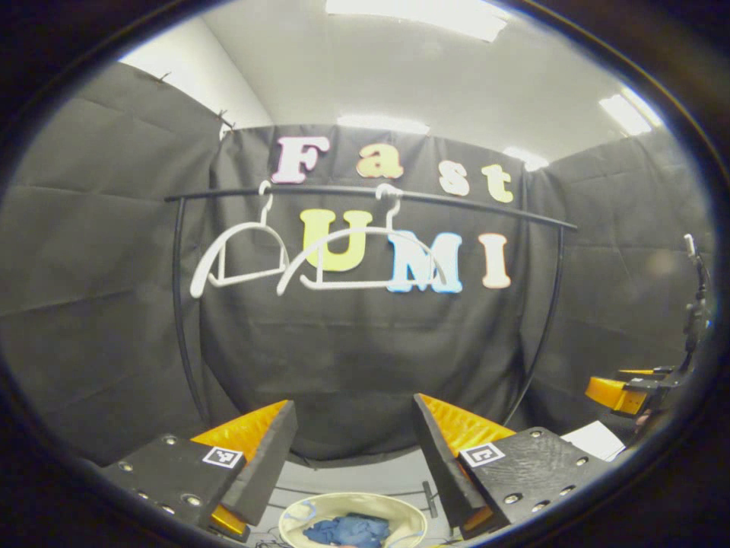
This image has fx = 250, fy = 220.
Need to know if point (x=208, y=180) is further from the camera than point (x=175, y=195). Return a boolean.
true
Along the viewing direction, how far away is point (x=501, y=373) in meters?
1.09
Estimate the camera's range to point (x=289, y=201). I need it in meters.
1.11
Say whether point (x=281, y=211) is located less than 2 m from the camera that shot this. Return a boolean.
true
